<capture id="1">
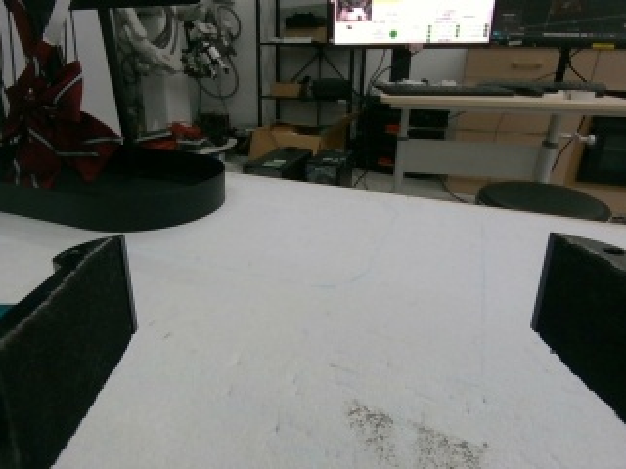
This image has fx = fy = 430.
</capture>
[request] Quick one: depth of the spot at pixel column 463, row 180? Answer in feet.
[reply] 8.9 feet.
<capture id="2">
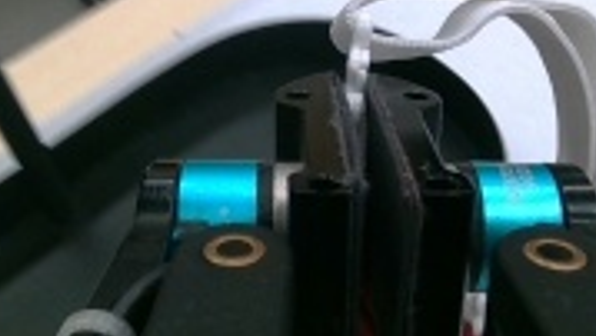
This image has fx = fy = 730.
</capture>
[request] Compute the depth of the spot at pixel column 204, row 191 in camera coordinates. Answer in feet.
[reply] The depth is 0.3 feet.
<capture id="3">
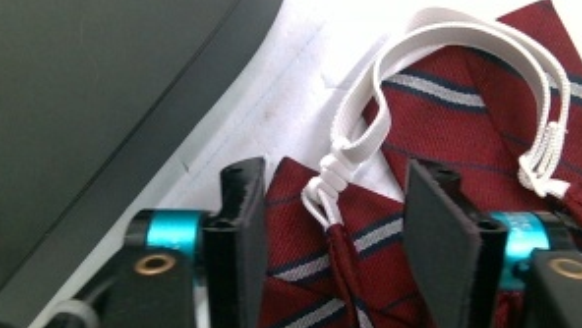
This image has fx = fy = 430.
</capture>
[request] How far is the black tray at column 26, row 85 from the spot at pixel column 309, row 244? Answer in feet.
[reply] I'd say 0.3 feet.
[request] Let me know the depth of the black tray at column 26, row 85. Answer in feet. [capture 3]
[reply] Around 0.4 feet.
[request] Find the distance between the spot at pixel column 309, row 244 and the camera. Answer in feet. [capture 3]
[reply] Its depth is about 0.4 feet.
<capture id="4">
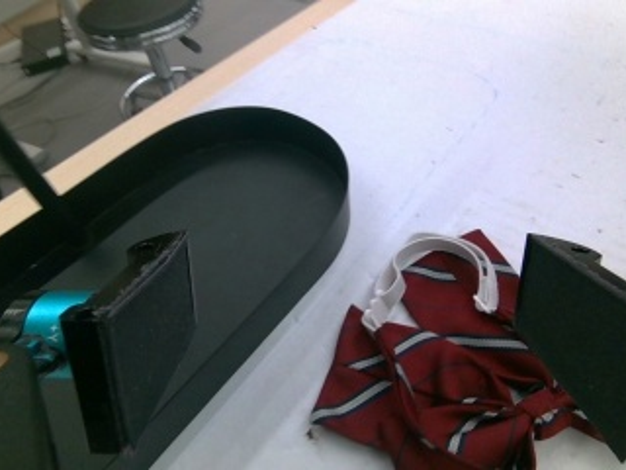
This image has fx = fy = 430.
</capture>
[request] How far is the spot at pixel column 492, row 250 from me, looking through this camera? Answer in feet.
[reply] I'd say 0.8 feet.
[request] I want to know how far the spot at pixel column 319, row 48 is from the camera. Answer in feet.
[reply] Looks like 1.3 feet.
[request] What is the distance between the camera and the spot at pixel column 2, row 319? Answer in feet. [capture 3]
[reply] Close to 0.3 feet.
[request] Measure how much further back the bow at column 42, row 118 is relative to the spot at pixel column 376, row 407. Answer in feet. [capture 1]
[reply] 0.8 feet behind.
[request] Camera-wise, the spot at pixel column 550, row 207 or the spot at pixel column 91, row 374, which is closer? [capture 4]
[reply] The spot at pixel column 91, row 374 is nearer.
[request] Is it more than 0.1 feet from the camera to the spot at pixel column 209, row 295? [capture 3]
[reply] Yes
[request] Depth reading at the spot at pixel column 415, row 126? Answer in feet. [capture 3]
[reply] Around 0.4 feet.
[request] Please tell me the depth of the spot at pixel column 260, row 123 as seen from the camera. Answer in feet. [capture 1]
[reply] It's roughly 10.9 feet from the lens.
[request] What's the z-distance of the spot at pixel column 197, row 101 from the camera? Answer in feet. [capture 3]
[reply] 0.4 feet or so.
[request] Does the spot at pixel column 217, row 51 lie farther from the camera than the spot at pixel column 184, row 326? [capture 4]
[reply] Yes
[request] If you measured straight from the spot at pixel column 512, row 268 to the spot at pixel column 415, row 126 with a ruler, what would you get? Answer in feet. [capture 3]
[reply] Close to 0.2 feet.
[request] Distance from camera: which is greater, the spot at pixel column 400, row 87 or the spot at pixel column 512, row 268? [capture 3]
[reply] Probably the spot at pixel column 400, row 87.
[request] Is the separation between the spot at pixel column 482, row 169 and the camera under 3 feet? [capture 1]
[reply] No
